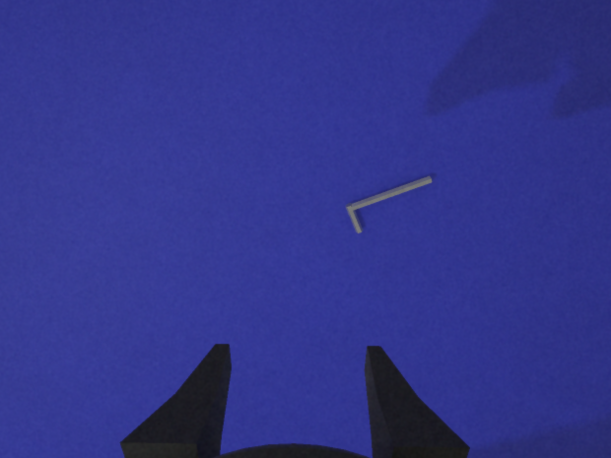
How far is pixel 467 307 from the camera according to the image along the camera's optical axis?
0.25 metres

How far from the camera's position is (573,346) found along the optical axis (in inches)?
10.49

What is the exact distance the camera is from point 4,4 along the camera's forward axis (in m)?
0.18

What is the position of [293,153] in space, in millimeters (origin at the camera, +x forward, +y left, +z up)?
(210, 6, 34)

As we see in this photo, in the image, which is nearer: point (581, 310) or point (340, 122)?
point (340, 122)

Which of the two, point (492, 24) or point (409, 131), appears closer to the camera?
point (492, 24)

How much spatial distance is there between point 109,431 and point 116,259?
14.2cm

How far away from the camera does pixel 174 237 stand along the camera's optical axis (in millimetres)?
233

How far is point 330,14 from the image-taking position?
0.596ft

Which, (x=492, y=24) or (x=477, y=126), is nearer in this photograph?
(x=492, y=24)

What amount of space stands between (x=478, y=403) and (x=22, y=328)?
0.903 feet

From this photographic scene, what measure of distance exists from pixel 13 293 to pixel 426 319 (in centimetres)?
22.5

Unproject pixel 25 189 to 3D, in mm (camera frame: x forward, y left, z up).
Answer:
(221, 133, 19)

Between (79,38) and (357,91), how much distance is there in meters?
0.11

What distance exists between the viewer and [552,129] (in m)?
0.20

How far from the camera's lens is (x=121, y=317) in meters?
0.26

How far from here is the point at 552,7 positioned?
0.18m
